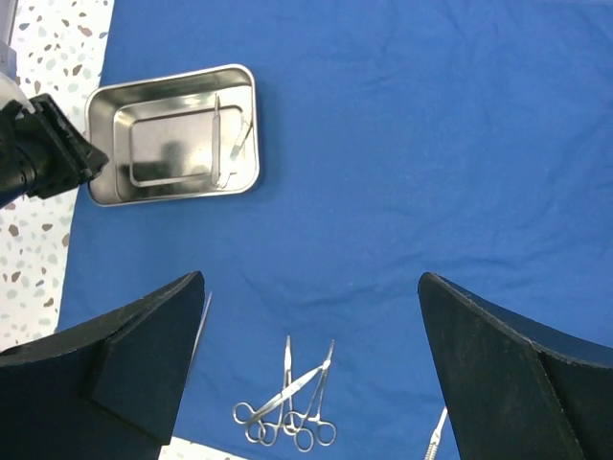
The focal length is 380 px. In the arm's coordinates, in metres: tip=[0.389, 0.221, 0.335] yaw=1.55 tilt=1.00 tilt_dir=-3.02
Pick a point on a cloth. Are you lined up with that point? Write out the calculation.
Cloth: pixel (437, 134)
Where the gripper would land if lowered vertically: (368, 278)
Offset right in the picture ~ 0.084 m
Offset up in the picture ~ 0.170 m
Picture right, in the arm's axes = (cos(yaw), sin(yaw)) = (cos(1.55), sin(1.55)) = (0.021, 1.000)
Picture up, in the arm's axes = (-sin(yaw), cos(yaw)) = (-1.000, 0.021)
Move = offset right * picture right + offset up * picture up = 0.084 * (0.021, 1.000) + 0.170 * (-1.000, 0.021) = (-0.168, 0.088) m
Goal = tip + move = (0.389, 0.221) + (-0.168, 0.088) = (0.221, 0.309) m
Length of the move = sqrt((-0.168)**2 + 0.088**2) = 0.190 m
Lined up (within 0.02 m)? 0.190 >= 0.02, so no
